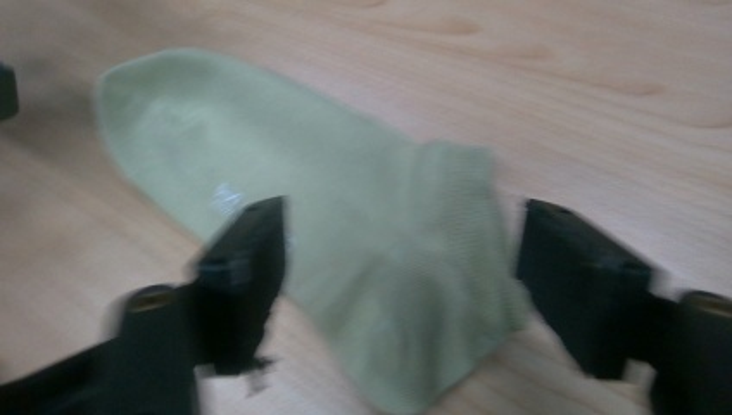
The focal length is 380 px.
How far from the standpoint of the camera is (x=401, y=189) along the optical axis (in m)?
0.160

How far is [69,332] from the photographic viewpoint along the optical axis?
15.6cm

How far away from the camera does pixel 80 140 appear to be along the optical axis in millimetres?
188

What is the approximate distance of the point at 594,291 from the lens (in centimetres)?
6.8

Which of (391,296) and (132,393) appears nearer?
(132,393)

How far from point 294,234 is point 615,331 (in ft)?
0.387

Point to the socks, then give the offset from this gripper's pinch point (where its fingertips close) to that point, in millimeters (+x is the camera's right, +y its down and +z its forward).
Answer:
(346, 225), offset (-17, 1, 45)

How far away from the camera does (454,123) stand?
0.550 feet

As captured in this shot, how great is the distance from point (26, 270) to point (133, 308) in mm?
155

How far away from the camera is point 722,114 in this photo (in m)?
0.157

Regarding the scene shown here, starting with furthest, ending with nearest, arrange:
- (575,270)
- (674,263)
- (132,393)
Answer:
1. (674,263)
2. (575,270)
3. (132,393)

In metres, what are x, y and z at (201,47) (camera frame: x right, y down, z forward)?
(-0.087, -0.085, 0.198)

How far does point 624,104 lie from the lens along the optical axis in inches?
6.40

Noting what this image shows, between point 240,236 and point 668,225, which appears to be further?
point 668,225

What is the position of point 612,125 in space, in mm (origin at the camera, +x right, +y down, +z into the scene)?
(106, -35, 160)

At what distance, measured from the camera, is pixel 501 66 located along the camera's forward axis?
6.88 inches

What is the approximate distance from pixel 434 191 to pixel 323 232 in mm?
49

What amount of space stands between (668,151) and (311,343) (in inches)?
6.48
